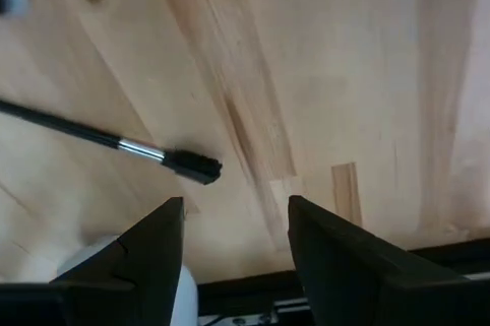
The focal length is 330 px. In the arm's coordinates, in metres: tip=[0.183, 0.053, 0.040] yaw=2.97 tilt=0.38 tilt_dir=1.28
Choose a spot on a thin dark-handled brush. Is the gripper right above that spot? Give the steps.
Thin dark-handled brush: at (198, 167)
Where the gripper would land: (240, 122)
Error right in the picture ~ -0.018 m
Error up in the picture ~ -0.019 m
Picture right, in the arm's axes = (cos(yaw), sin(yaw)) = (cos(2.97), sin(2.97)) = (-0.985, 0.171)
Picture up, in the arm's axes = (-sin(yaw), cos(yaw)) = (-0.171, -0.985)
Move = error right * picture right + error up * picture up = -0.018 * (-0.985, 0.171) + (-0.019) * (-0.171, -0.985) = (0.021, 0.016) m
Target = tip + move = (0.183, 0.053) + (0.021, 0.016) = (0.204, 0.069) m
Distance to move = sqrt(0.021**2 + 0.016**2) = 0.026 m
Lined up (within 0.02 m)? 0.026 >= 0.02, so no
